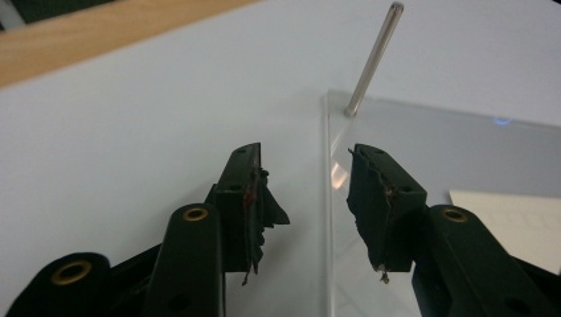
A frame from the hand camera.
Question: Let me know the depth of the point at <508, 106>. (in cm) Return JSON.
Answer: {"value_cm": 20.8}

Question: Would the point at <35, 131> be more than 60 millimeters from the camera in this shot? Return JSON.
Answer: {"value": true}

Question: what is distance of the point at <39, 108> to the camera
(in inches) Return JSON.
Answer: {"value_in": 6.2}

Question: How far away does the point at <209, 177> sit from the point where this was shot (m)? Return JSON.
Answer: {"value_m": 0.147}

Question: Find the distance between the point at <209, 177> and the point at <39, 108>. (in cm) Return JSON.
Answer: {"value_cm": 10.5}

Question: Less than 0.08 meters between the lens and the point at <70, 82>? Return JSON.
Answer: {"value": false}

